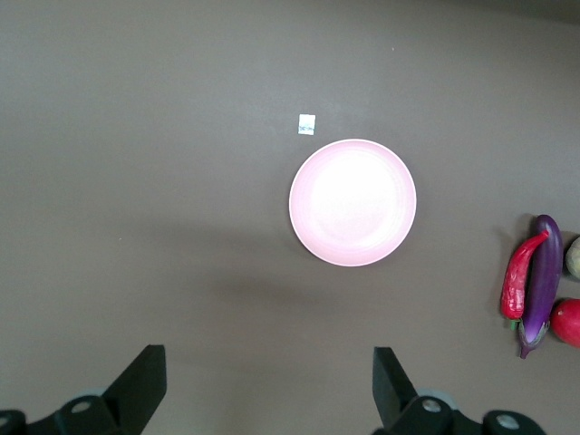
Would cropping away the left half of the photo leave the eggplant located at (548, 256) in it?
Yes
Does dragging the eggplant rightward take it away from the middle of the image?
Yes
